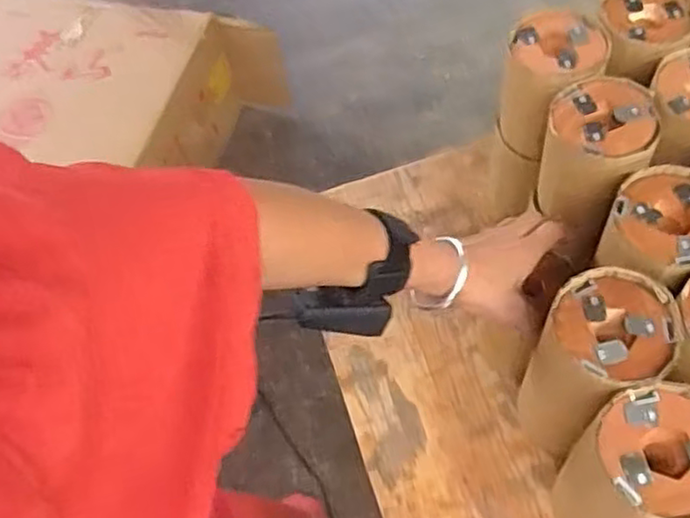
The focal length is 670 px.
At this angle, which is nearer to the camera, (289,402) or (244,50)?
(289,402)

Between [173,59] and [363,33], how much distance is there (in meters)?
0.473

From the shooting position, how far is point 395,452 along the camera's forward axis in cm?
63.2

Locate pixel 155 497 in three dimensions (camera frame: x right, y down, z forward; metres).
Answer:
(-0.069, 0.087, 0.247)

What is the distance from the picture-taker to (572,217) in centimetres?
57.7

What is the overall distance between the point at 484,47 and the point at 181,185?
49.73 inches

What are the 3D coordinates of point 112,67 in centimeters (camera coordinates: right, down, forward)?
(-43.2, -35.5, 126.0)

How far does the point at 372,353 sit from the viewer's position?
2.231 ft

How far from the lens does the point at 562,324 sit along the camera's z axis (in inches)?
17.98

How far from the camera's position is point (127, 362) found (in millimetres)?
252

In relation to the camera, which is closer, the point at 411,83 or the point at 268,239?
the point at 268,239

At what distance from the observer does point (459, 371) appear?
0.667 meters

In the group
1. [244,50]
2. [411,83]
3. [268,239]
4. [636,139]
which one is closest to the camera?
[268,239]

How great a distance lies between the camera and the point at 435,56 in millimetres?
1473

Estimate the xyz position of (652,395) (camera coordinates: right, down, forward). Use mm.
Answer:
(198, 88, 424)

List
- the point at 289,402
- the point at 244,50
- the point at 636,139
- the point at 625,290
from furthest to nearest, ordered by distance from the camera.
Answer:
the point at 244,50, the point at 289,402, the point at 636,139, the point at 625,290

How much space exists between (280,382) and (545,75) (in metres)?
0.753

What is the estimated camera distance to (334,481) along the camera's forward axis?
1119mm

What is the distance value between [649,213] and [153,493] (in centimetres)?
39.8

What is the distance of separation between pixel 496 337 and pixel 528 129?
0.208 metres

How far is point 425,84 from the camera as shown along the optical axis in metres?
1.443

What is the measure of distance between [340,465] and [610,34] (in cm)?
80.7

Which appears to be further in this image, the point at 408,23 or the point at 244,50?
the point at 408,23
